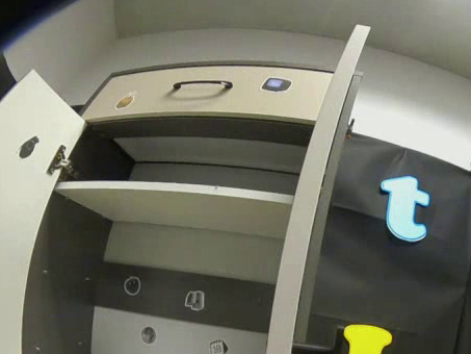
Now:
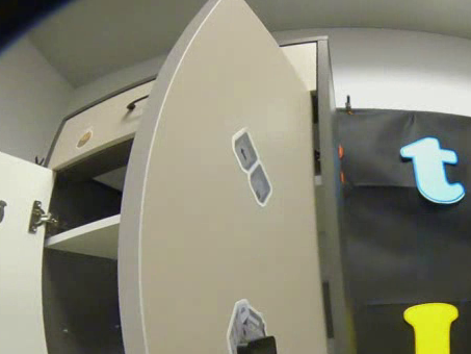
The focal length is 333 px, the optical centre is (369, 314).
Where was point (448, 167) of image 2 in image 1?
[419, 207]
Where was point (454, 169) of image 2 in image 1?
[424, 210]
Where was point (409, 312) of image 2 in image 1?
[349, 330]
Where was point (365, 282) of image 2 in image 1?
[316, 294]
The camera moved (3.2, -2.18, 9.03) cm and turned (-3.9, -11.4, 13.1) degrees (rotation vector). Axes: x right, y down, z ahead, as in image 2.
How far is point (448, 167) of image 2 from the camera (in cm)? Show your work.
In image 1: (419, 207)
Lens distortion: too large to triangulate
Depth by eye ≈ 105.8 cm
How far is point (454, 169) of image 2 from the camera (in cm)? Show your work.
In image 1: (424, 210)
Lens distortion: too large to triangulate
Depth by eye ≈ 106.0 cm
